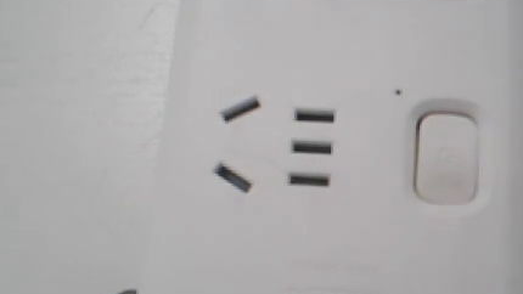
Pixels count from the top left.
the way the switches has to move sideways to be horizontally centred in the shot: left.
If the robot picked up the power strip, it would carry it to the switches by moving it to the right in the frame.
The switches is the target; the vertical direction the power strip needs to travel in the image is up.
